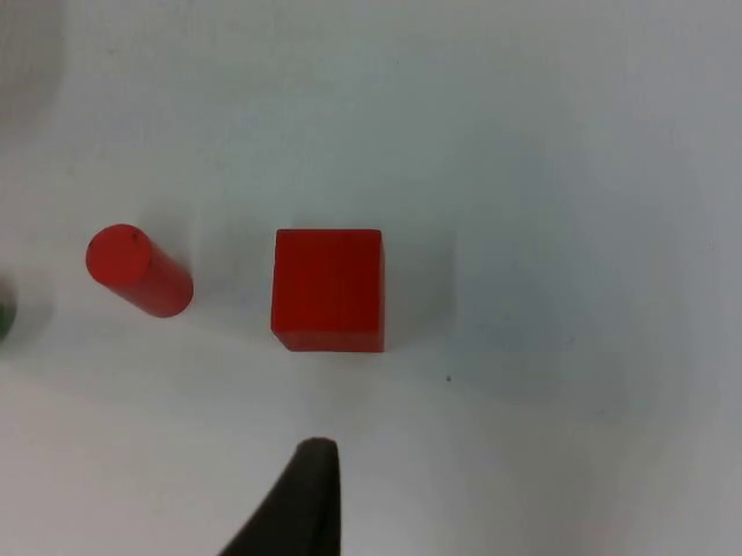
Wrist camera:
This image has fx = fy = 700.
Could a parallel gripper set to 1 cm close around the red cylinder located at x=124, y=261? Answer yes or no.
no
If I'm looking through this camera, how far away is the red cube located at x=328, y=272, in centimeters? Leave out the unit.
30.6
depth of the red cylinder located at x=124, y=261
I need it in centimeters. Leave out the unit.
30.6
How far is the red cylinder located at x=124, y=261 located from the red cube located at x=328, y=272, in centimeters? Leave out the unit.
8.8
